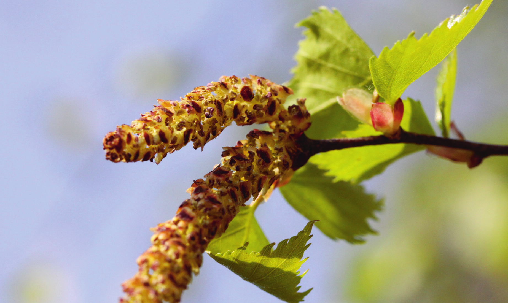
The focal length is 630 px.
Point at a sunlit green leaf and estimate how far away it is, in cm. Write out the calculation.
Position in the image: (329, 65)
Opposite edges: (325, 129), (333, 9)
Size in pixels = √((333 − 325)² + (129 − 9)²) = 120 px
Actual size ≈ 2.2 cm
Distance = focal length × actual size ÷ size in pixels = 630 × 2.2 ÷ 120 = 11.6 cm
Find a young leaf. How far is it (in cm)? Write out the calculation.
Position in the image: (373, 154)
Opposite edges: (326, 174), (427, 119)
Size in pixels = √((427 − 326)² + (174 − 119)²) = 115 px
Actual size ≈ 2.0 cm
Distance = focal length × actual size ÷ size in pixels = 630 × 2.0 ÷ 115 = 11.0 cm
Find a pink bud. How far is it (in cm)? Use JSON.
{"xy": [357, 104], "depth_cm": 9.6}
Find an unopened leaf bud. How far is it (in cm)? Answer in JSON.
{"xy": [456, 154], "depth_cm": 10.5}
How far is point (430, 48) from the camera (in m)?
0.085
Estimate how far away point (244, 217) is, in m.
0.103
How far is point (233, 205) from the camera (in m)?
0.080
